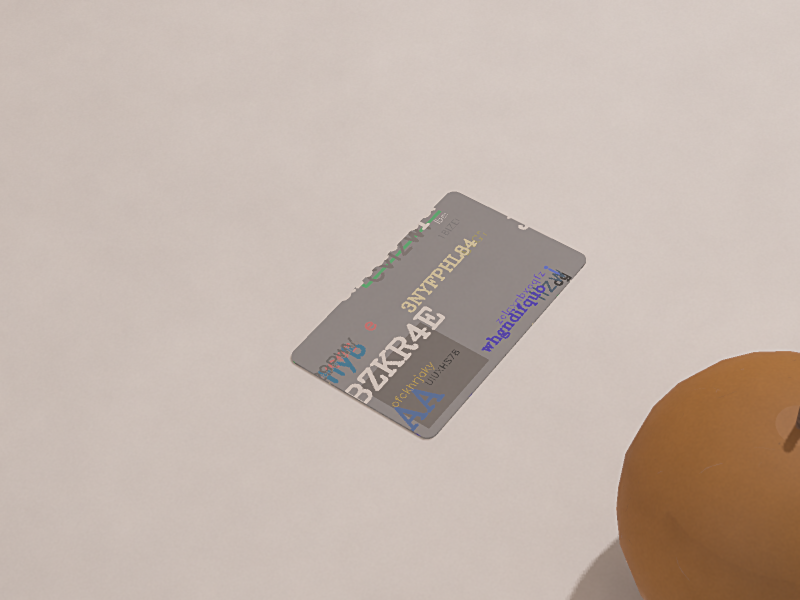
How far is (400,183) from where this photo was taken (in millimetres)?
519

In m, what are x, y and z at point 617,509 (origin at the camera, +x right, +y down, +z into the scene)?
(0.055, 0.053, 0.392)

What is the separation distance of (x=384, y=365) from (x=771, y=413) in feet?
0.463

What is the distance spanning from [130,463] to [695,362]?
0.557 feet

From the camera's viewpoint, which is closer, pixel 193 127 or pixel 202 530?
pixel 202 530

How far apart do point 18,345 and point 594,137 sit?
20.2 cm

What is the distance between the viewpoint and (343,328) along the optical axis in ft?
1.573

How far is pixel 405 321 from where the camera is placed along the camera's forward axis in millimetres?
480

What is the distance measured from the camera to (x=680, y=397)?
38.0cm

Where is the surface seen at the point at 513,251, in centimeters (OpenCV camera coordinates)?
(3.6, -1.5, 49.6)

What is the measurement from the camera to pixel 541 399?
459 mm

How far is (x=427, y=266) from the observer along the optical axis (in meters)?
0.494

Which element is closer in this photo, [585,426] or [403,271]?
[585,426]

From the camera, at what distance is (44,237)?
0.512 m

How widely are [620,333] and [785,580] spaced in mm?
136

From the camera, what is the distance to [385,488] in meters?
0.442

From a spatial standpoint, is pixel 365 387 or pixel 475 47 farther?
pixel 475 47
